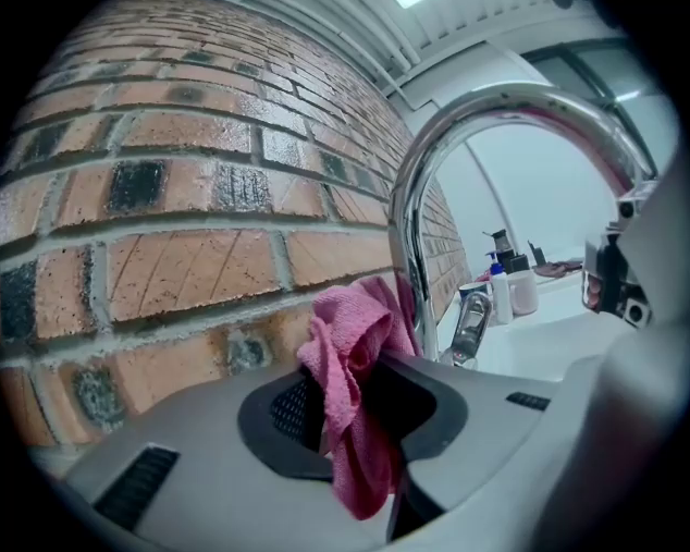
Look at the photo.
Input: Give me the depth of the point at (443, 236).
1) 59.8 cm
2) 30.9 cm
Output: 1
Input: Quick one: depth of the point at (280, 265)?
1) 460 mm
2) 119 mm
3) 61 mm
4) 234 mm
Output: 2
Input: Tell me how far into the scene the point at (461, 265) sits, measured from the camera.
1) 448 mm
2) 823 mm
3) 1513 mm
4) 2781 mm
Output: 2
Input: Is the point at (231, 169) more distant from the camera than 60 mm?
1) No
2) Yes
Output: 2
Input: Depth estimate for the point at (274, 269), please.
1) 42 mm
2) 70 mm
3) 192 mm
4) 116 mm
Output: 4
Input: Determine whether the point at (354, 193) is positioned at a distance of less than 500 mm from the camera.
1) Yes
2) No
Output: 1
